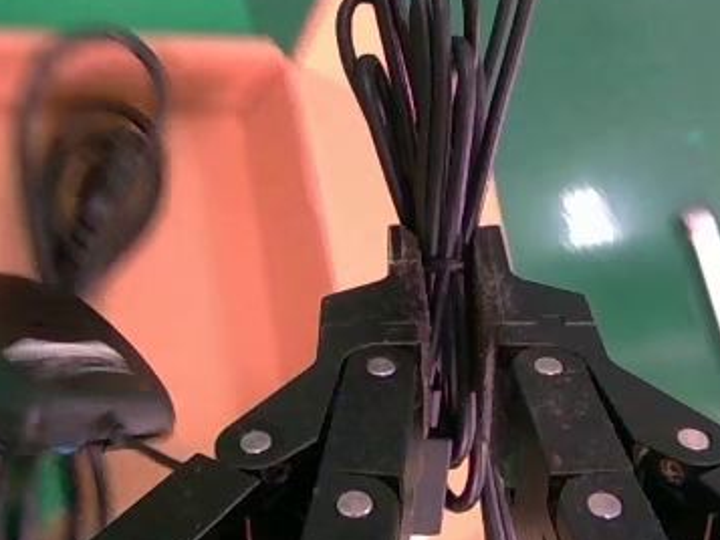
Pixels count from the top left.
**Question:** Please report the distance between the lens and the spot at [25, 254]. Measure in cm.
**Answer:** The spot at [25, 254] sits about 37.9 cm away.

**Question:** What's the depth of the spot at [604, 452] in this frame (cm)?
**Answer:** About 9.6 cm from the camera.

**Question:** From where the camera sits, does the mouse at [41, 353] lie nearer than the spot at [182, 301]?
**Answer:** yes

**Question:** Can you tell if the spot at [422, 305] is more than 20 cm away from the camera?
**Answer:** no

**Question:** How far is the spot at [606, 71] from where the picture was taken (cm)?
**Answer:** Maybe 60.1 cm.

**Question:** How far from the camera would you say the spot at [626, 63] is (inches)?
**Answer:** 24.2 in from the camera.

